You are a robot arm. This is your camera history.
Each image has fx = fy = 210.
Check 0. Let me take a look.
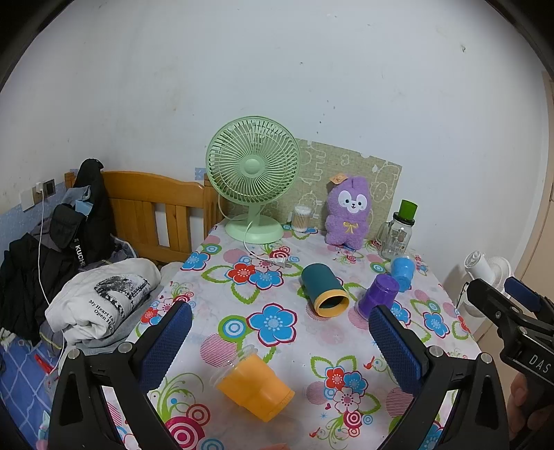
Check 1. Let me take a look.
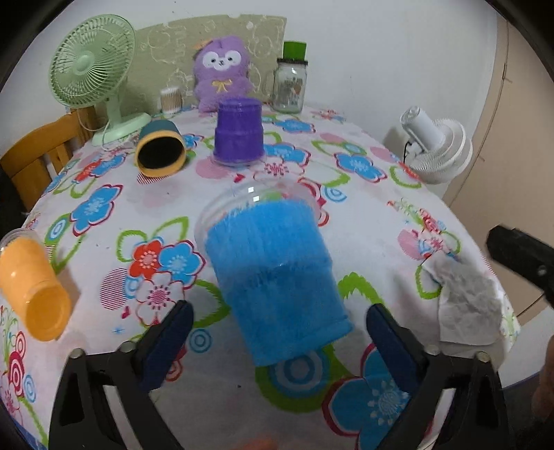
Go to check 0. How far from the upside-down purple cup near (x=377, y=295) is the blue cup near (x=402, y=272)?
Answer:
6.3 inches
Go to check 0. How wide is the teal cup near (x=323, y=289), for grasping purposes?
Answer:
2.6 inches
